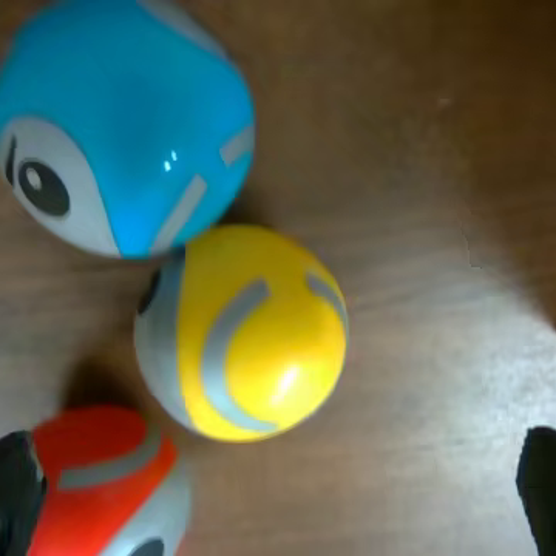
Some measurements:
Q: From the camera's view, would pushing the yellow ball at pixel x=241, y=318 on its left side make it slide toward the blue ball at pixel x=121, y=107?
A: no
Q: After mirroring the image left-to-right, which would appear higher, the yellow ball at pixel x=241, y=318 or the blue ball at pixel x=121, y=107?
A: the blue ball
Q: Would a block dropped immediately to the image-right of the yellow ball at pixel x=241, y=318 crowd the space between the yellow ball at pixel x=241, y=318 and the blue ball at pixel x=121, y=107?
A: no
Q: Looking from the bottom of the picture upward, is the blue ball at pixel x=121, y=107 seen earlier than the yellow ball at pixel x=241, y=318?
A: no
